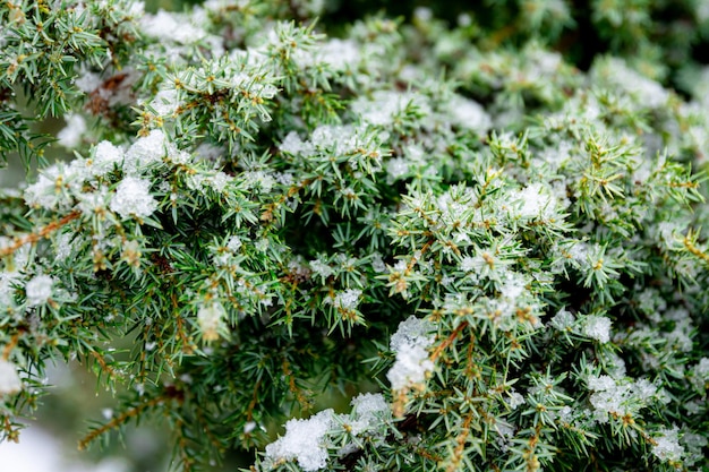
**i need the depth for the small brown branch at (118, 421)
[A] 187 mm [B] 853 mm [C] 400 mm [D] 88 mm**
C

